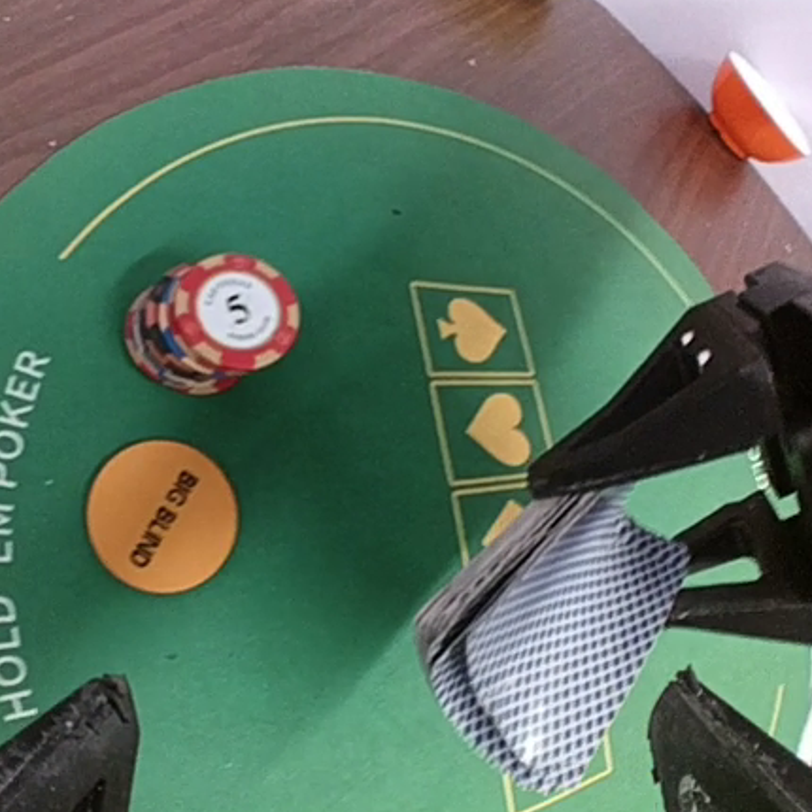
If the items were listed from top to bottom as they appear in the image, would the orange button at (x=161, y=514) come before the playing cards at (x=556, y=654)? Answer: yes
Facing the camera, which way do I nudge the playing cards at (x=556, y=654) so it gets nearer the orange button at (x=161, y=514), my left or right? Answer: right
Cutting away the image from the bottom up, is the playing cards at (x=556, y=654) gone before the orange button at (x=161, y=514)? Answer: yes
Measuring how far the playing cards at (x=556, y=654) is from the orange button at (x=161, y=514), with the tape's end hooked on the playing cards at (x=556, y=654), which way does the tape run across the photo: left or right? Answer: left
